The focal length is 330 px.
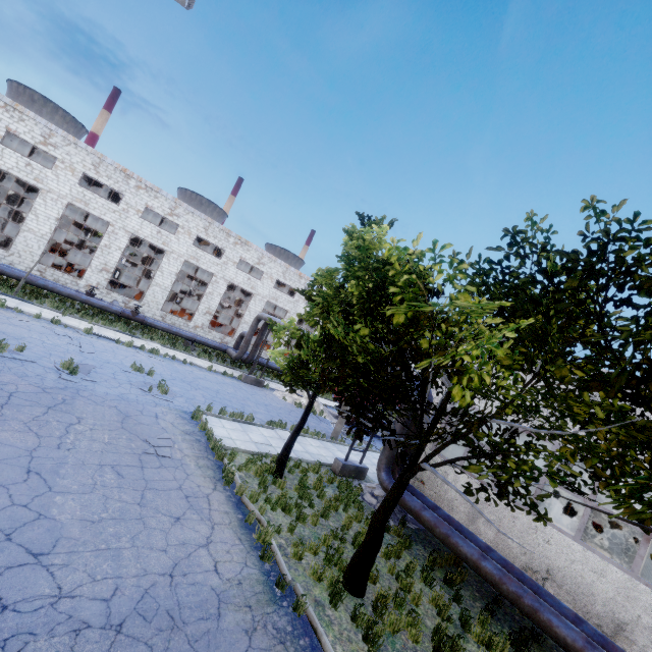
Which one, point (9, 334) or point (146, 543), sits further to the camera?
point (9, 334)

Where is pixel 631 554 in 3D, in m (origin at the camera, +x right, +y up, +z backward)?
(13.97, -10.47, -14.92)

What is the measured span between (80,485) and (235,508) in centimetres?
364

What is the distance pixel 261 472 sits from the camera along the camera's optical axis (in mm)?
10945

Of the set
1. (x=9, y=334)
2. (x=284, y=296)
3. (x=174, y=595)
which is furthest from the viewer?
(x=284, y=296)

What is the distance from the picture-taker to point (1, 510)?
570 cm

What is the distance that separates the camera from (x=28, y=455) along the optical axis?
7273mm

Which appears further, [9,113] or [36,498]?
[9,113]

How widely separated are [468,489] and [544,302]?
4.93 meters

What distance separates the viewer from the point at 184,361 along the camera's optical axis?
21.7 m

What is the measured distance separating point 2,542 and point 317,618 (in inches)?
221

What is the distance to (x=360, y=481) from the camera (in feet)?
48.6

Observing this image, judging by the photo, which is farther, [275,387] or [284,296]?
[284,296]

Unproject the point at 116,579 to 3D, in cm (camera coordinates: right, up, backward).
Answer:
(-348, -421, -542)

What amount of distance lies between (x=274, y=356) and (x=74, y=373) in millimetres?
7750

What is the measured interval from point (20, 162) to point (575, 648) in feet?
119

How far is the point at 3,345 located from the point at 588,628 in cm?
1961

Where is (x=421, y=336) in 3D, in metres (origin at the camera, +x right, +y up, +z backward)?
(1.97, -0.22, -6.75)

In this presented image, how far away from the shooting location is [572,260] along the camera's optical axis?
173 inches

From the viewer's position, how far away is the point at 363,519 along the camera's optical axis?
11023 mm

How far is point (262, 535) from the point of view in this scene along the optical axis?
25.8 feet

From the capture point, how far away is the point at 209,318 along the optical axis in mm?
32062

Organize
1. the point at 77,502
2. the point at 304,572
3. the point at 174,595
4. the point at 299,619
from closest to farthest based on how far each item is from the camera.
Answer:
the point at 174,595
the point at 299,619
the point at 77,502
the point at 304,572
